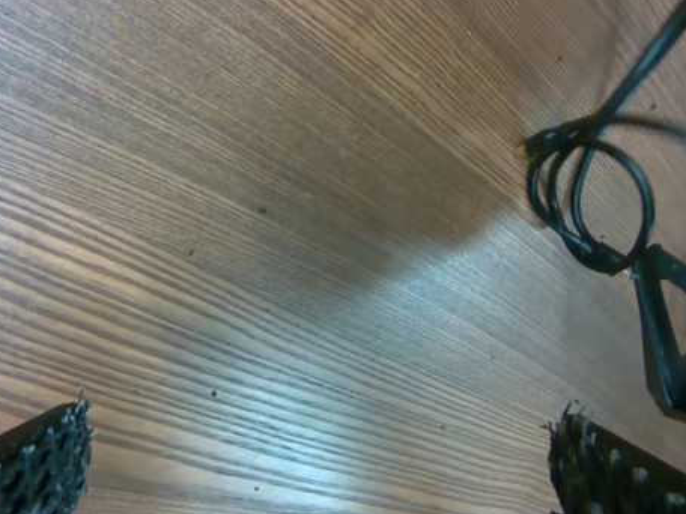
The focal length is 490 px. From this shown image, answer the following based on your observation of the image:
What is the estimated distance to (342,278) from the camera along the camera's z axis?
277mm

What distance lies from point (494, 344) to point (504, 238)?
86 millimetres

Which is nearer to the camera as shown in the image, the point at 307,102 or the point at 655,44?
the point at 307,102

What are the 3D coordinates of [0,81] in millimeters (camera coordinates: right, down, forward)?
(-129, -66, 178)

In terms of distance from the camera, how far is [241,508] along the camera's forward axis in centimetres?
32.6

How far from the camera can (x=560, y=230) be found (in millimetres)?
329

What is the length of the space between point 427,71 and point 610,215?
0.605 feet

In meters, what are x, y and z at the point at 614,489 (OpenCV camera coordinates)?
(0.043, 0.036, 0.077)

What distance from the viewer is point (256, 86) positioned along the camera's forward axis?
215 millimetres

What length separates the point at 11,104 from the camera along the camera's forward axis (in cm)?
18.2

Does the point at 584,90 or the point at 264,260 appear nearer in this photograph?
the point at 264,260

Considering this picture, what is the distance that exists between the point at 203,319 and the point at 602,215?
27.2cm

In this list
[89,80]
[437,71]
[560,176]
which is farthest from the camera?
[560,176]

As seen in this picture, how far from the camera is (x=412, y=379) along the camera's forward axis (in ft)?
1.100

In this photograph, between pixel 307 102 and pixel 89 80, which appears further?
pixel 307 102

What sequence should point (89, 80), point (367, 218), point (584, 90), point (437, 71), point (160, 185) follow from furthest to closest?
point (584, 90) > point (367, 218) > point (437, 71) > point (160, 185) > point (89, 80)

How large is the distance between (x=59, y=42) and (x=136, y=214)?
73mm

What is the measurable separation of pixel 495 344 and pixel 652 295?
120mm

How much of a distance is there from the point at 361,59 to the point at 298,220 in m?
0.083

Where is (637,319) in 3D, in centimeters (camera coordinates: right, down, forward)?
(24.5, 5.2, 41.1)

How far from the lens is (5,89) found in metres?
0.180

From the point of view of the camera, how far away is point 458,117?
0.858 ft

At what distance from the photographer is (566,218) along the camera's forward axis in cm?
32.6
